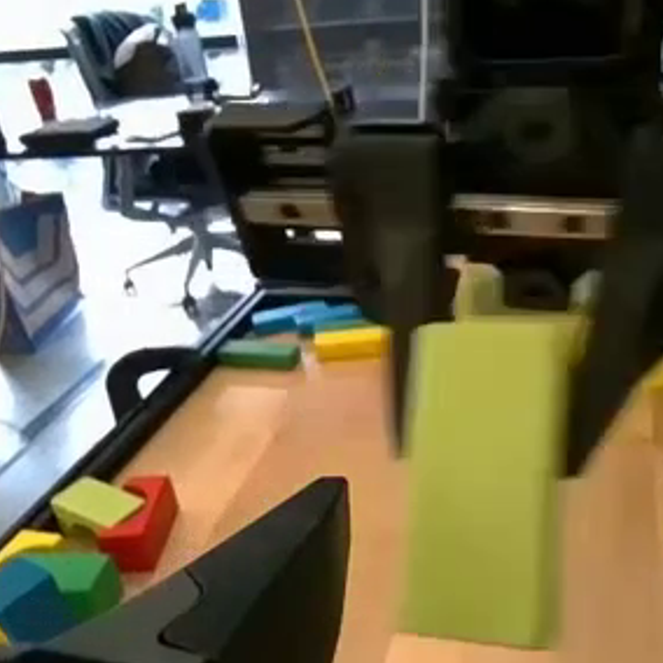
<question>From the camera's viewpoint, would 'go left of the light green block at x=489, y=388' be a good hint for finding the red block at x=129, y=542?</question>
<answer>Yes.</answer>
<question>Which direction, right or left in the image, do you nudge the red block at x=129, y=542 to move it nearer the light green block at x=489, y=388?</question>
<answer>Right.</answer>
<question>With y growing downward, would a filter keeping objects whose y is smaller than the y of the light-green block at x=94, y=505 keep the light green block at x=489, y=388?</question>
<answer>Yes.</answer>
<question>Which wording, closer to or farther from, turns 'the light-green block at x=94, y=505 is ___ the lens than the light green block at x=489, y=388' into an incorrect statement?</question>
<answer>Closer to.</answer>
